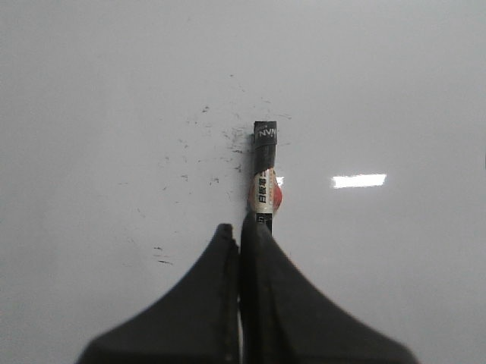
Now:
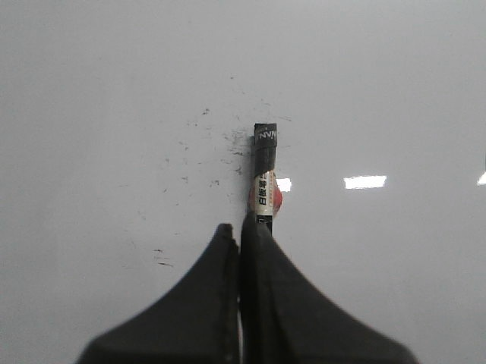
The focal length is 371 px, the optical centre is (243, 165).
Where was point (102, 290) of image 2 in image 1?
[101, 288]
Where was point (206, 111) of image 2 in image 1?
[206, 108]
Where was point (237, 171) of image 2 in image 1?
[237, 168]
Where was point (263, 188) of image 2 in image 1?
[263, 186]
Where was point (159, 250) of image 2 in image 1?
[159, 248]
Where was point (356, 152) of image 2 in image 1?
[356, 150]
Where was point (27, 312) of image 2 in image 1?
[27, 310]
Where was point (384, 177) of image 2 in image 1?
[384, 176]
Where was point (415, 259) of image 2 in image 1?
[415, 257]
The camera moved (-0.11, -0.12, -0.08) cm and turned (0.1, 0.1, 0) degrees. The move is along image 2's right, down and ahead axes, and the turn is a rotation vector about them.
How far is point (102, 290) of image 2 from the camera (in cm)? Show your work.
Same point in image 1: (101, 288)
Lens distortion: small
Corrected for the turn = (101, 288) rotated by (-0.1, -0.1, 0) degrees = (100, 289)
Disparity in x = 100 - 102 = -2 px, too small to triangulate
Depth by eye ~ 34.3 cm
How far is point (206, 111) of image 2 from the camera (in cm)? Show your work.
Same point in image 1: (206, 108)
Lens distortion: small
Corrected for the turn = (206, 108) rotated by (-0.1, -0.1, 0) degrees = (205, 109)
Disparity in y = 109 - 111 = -2 px, too small to triangulate
Depth by eye ~ 35.6 cm
